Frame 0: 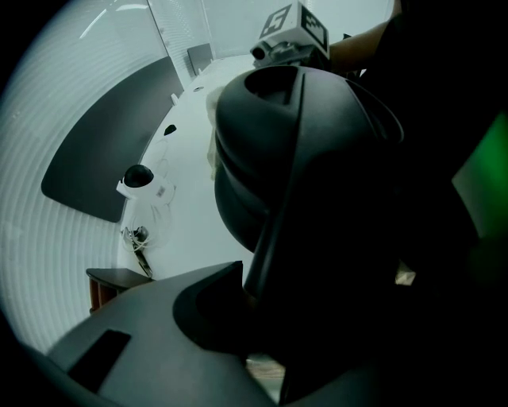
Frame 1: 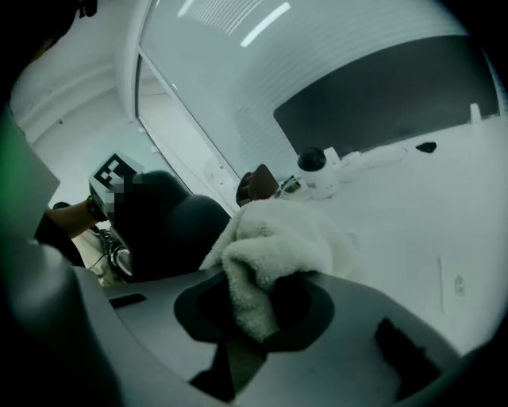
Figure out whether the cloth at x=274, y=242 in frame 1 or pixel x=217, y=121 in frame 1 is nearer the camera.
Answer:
the cloth at x=274, y=242 in frame 1
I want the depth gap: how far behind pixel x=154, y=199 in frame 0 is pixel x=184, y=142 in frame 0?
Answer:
11.2 cm
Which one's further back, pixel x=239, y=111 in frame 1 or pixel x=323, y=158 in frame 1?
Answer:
pixel x=239, y=111 in frame 1
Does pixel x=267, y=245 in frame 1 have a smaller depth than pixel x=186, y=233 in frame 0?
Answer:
yes
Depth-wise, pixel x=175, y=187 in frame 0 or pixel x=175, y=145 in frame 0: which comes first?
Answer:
pixel x=175, y=187 in frame 0
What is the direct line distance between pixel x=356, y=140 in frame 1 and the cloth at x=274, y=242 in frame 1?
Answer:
40.8 cm
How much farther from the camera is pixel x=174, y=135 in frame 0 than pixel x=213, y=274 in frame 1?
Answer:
29.1 cm
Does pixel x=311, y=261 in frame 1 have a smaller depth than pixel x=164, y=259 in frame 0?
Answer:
yes
